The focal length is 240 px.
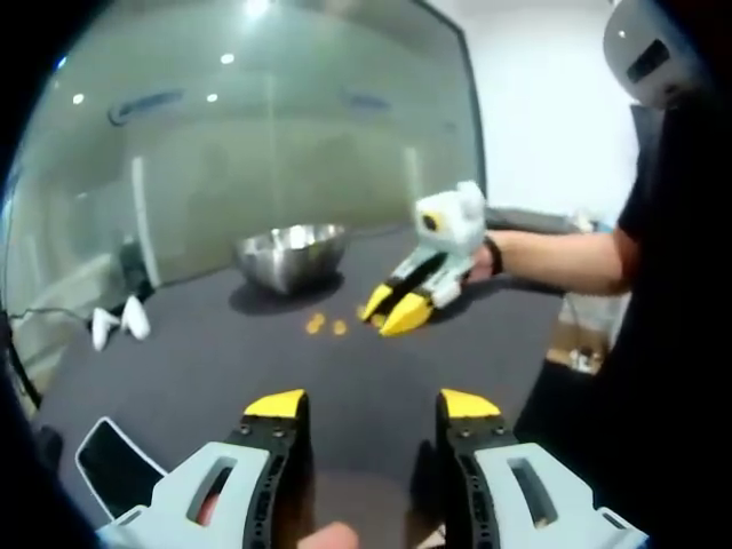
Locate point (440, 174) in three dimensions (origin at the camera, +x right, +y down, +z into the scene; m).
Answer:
(0.345, -0.526, 1.123)

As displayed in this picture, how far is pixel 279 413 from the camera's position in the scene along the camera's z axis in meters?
0.081

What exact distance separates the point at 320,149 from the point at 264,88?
0.944 feet

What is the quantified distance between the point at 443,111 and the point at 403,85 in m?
0.315

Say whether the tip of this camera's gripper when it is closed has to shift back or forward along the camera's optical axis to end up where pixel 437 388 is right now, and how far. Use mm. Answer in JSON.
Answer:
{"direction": "forward", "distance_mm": 56}

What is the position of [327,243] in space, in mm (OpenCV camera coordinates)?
(-63, -48, 333)

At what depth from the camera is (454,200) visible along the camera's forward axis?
10.29 inches

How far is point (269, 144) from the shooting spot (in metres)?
0.587

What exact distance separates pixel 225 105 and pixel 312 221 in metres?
0.477

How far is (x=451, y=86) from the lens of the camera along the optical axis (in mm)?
1039

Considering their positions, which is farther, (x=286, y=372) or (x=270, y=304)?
(x=270, y=304)

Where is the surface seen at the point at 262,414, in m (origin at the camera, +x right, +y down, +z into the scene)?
(-0.045, 0.055, 0.079)

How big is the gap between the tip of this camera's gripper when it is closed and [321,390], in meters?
0.086

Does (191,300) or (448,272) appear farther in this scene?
(191,300)

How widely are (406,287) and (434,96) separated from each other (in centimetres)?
118.2

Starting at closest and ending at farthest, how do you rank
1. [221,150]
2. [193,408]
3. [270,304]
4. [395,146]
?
[193,408], [270,304], [221,150], [395,146]

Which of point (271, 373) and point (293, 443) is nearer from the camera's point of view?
point (293, 443)

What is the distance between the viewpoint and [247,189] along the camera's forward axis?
1.938 feet

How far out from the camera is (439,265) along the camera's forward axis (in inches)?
12.39

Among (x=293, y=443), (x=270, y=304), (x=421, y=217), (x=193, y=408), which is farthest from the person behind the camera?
(x=270, y=304)

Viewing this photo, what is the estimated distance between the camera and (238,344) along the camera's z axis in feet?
0.817

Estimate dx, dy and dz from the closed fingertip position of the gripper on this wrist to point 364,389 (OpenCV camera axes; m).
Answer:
(-0.005, 0.042, 0.062)

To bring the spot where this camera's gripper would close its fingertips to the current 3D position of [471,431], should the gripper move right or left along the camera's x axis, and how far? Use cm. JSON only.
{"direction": "right", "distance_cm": 3.8}

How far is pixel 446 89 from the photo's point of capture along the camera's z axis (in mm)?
1018

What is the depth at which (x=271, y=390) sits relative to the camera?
185 millimetres

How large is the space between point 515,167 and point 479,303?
1.503 m

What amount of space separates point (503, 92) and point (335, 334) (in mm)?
1840
